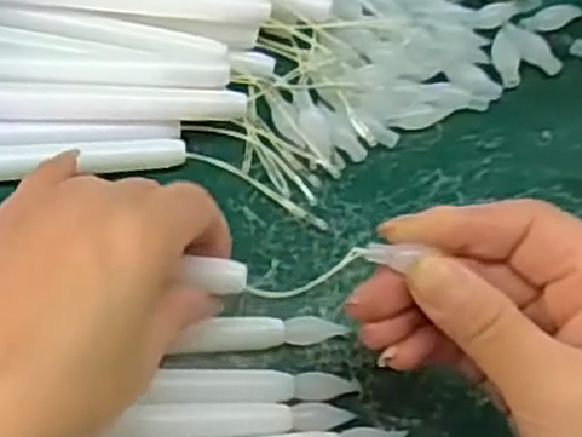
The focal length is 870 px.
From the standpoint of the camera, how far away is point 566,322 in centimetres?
28.3

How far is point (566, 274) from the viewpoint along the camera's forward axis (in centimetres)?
28.2

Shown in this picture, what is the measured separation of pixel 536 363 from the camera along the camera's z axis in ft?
0.890

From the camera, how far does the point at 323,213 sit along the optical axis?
372 mm

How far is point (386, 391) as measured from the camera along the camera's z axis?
1.097 feet

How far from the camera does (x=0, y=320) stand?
23.0 cm

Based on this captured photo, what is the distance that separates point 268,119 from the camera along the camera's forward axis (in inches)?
15.44

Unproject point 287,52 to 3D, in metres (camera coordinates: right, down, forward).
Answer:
(-0.005, -0.071, 0.406)

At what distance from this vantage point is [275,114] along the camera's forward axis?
388 millimetres

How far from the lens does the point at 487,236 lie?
291 mm
